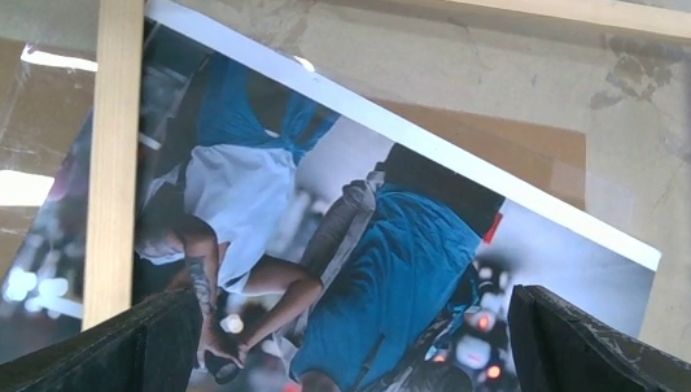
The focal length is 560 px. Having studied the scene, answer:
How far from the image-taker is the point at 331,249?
33.5cm

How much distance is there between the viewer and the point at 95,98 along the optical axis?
296 mm

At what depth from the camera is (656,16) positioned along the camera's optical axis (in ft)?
1.41

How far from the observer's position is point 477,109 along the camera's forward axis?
0.38m

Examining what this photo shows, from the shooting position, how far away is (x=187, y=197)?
1.024ft

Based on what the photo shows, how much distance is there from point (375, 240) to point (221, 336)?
0.11 m

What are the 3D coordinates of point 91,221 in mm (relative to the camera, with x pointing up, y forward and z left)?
(-13, 291, 128)

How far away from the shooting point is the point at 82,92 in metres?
0.30

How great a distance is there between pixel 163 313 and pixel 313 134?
0.22m

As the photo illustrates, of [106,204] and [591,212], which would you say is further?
[591,212]

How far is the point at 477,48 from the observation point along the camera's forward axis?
382 mm

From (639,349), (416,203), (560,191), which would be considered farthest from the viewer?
(560,191)

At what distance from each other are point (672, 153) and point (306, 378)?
33.8 centimetres

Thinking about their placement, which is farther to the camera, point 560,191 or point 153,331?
point 560,191

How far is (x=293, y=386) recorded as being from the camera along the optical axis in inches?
12.65

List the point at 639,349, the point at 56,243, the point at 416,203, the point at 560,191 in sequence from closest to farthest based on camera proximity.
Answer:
the point at 639,349
the point at 56,243
the point at 416,203
the point at 560,191

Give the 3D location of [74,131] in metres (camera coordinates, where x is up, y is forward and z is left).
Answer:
(0.033, 0.299, 0.140)

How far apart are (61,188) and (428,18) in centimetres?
24.4

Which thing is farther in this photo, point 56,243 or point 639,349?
point 56,243

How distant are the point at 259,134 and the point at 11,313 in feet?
0.51

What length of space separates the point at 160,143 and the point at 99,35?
0.06 metres

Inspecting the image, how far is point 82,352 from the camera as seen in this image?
0.321ft

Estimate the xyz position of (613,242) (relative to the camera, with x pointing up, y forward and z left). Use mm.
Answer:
(-35, 406, -203)
